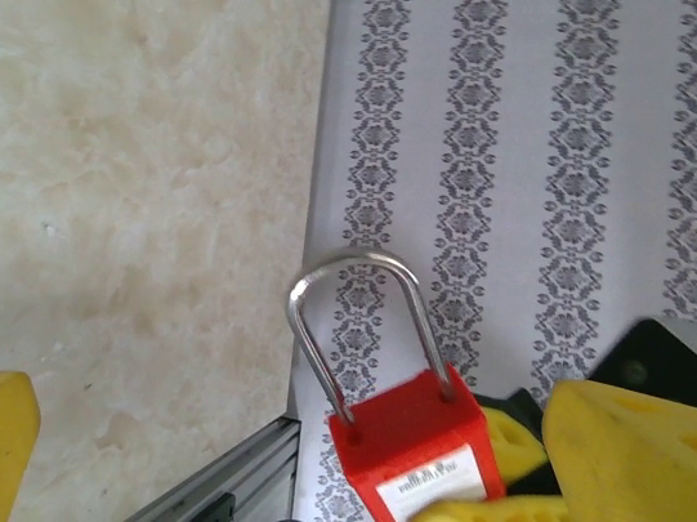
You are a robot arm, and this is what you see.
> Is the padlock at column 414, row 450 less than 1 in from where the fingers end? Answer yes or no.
no
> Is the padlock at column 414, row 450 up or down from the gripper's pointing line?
down
